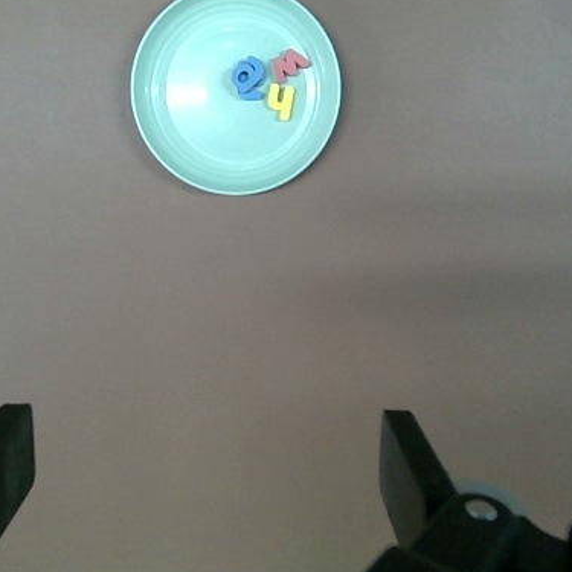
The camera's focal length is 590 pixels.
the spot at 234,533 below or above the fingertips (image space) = below
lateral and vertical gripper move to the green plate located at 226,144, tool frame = 1 centimeter left / 10 centimeters up
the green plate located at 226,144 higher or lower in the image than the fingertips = higher
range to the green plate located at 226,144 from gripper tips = 44 centimeters
